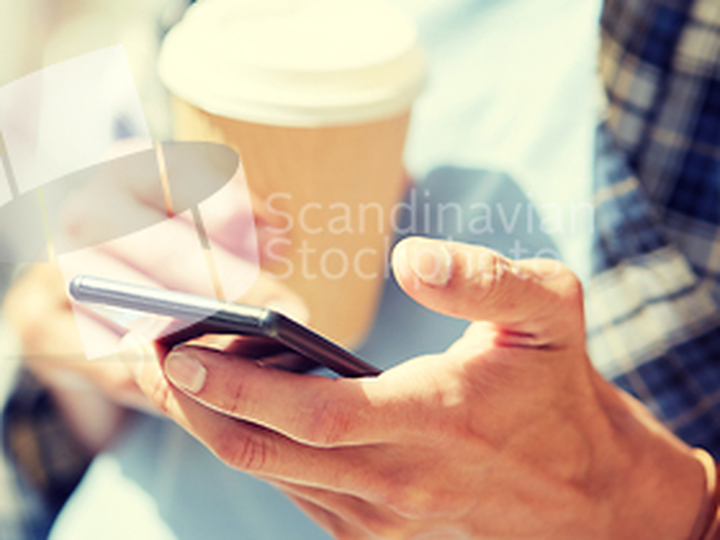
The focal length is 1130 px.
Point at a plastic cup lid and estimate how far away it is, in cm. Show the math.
Pixel: (294, 57)
Edges: (163, 52), (425, 63)
Size in pixels = √((425 - 163)² + (63 - 52)²) = 262 px
Actual size ≈ 8.9 cm
Depth = focal length · actual size / size in pixels = 1130 · 8.9 / 262 = 38.4 cm
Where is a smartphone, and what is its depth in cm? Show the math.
Pixel: (219, 320)
Edges: (73, 281), (379, 371)
Size in pixels = √((379 - 73)² + (371 - 281)²) = 319 px
Actual size ≈ 8.9 cm
Depth = focal length · actual size / size in pixels = 1130 · 8.9 / 319 = 31.5 cm
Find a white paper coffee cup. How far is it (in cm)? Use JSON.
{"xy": [307, 127], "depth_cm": 37.1}
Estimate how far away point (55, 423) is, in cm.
55.3
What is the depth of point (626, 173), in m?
0.428
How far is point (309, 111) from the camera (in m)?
0.368
